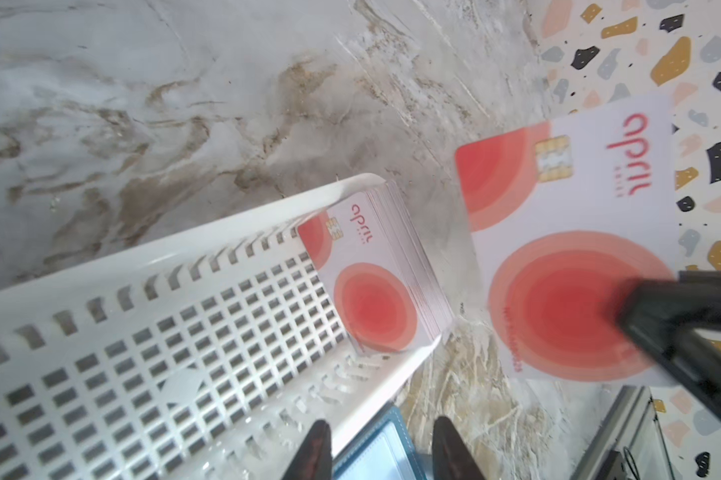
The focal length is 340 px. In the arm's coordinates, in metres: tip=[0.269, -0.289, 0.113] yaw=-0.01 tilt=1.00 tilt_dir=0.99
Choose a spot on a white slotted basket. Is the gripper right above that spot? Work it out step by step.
White slotted basket: at (120, 393)
Going straight down, the gripper lands at: (247, 413)
Offset right in the image ≈ -0.054 m
Offset up in the image ≈ 0.011 m
Image right, in the arm's axes = (cos(yaw), sin(yaw)) = (cos(-0.01), sin(-0.01)) = (1.000, -0.010)
Image up, in the arm's axes = (-sin(yaw), cos(yaw)) = (0.010, 1.000)
Move = offset right × image right + offset up × image up = -0.054 × (1.000, -0.010) + 0.011 × (0.010, 1.000) = (-0.054, 0.012) m
Goal = tip + move = (0.269, -0.289) + (-0.054, 0.012) = (0.215, -0.277) m
Distance to move = √((-0.054)² + 0.012²) = 0.055 m
Lined up (within 0.02 m)? 0.055 ≥ 0.02, so no
